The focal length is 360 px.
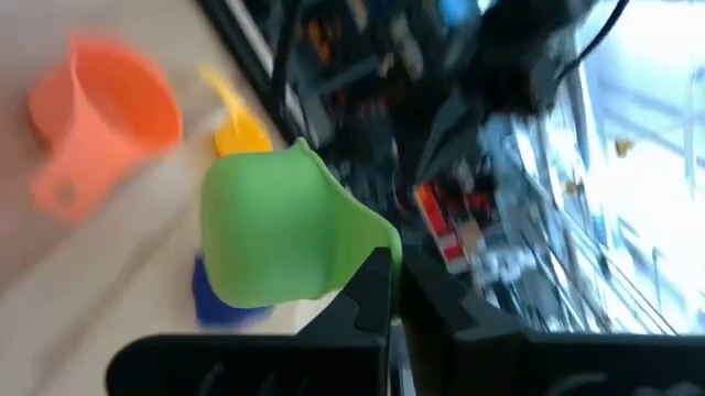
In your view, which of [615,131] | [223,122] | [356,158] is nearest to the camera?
[223,122]

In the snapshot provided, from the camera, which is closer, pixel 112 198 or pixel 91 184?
pixel 91 184

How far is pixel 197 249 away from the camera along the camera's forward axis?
0.322m

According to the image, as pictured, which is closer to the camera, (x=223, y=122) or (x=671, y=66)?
(x=223, y=122)

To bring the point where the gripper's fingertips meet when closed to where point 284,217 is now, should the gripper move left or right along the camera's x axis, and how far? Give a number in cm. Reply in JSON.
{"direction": "left", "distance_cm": 3.8}

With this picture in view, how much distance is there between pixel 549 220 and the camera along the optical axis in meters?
4.118

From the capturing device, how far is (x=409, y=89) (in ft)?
0.907

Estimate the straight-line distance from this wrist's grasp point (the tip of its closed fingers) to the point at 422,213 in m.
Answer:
3.501

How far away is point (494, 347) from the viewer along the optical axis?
0.044 m

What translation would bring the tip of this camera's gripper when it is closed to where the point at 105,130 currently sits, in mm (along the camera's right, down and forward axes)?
(-159, -61, 102)

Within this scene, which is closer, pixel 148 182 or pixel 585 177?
pixel 148 182

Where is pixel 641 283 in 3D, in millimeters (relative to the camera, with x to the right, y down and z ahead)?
(3009, 864, 3706)

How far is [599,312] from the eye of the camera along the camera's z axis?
392.2 centimetres

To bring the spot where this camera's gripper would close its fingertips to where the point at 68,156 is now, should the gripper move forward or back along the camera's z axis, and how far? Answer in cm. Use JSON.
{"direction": "forward", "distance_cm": 8.1}

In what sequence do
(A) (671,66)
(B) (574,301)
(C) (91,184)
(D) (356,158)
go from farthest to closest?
(B) (574,301), (A) (671,66), (D) (356,158), (C) (91,184)

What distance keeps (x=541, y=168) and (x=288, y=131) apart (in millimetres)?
4130

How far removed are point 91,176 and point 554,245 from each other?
4647mm

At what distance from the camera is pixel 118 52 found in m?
0.252

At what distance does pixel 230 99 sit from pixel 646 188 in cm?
435.4

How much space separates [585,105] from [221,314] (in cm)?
443.6

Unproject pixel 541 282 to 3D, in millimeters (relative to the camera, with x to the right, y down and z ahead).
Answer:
(2182, 949, 4143)

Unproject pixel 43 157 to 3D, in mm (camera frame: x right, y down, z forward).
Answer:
(-197, -27, 225)

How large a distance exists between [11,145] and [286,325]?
29.4cm

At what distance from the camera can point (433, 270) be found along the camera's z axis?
0.087 metres

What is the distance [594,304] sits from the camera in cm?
394.5

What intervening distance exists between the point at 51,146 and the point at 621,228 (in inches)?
188.19

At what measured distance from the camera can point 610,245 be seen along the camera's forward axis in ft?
12.701
